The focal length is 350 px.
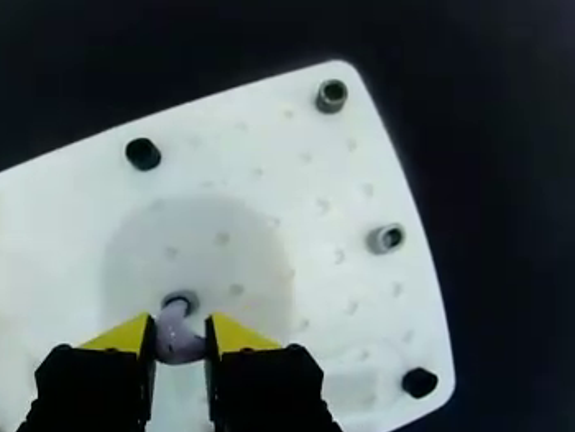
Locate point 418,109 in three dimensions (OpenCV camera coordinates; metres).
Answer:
(0.063, -0.047, 0.149)

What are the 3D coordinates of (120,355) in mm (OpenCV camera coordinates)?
(-41, 38, 78)

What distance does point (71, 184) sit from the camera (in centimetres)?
12.5

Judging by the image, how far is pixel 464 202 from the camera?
0.471 feet

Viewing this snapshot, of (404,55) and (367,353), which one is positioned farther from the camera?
(404,55)

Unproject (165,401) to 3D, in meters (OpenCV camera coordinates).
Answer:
(-0.042, 0.073, 0.114)

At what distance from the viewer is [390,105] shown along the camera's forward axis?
0.148 m

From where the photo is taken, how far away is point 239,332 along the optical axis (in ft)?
0.321

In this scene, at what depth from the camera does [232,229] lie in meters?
0.128

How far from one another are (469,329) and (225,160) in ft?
0.422

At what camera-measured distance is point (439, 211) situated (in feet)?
0.464

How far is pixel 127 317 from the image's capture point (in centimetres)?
11.9

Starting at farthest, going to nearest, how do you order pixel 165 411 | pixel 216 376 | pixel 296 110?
pixel 296 110
pixel 165 411
pixel 216 376

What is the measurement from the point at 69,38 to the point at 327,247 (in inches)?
6.63

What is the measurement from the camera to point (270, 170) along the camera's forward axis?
0.133 m

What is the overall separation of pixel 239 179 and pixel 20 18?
0.593 feet

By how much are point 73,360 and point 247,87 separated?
12.0 cm

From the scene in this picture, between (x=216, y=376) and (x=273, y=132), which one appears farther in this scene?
(x=273, y=132)

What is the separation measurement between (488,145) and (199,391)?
0.550 ft

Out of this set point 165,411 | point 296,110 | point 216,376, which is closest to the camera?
point 216,376

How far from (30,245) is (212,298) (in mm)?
83

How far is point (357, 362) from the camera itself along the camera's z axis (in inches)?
4.84

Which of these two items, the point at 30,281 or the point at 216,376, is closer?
the point at 216,376
